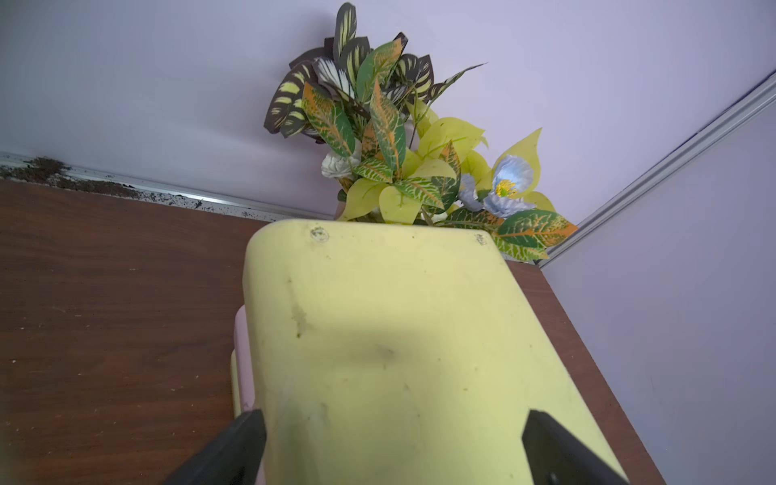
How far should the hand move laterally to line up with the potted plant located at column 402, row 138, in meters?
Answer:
Right by 0.011 m.
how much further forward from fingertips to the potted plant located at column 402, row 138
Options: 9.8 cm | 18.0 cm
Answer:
18.0 cm
